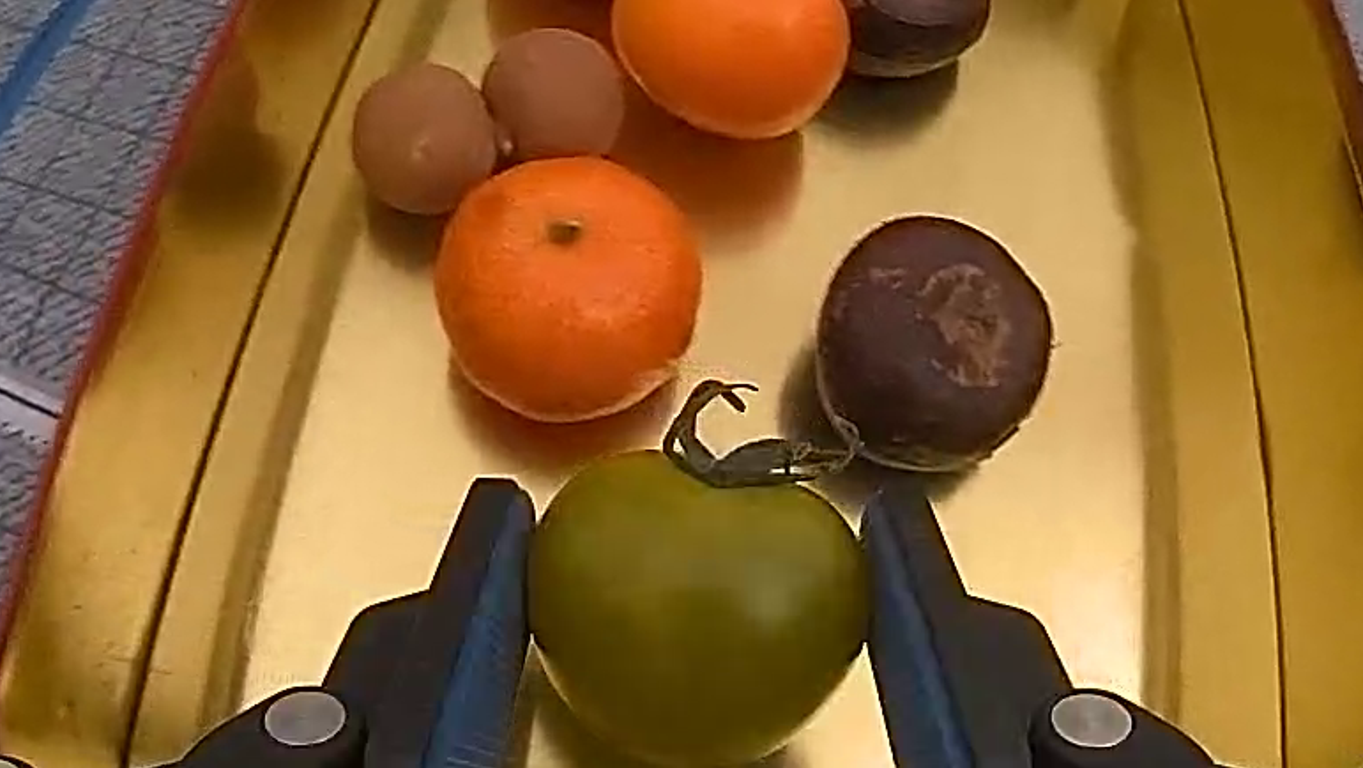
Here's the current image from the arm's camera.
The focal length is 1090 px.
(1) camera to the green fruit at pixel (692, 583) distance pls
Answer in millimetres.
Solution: 106 millimetres
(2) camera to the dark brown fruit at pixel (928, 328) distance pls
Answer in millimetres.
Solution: 155 millimetres
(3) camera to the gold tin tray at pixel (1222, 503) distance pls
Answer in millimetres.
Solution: 172 millimetres
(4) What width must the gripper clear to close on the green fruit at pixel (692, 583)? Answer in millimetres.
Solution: 37 millimetres
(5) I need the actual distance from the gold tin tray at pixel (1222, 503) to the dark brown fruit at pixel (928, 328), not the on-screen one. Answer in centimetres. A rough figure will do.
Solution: 7 centimetres
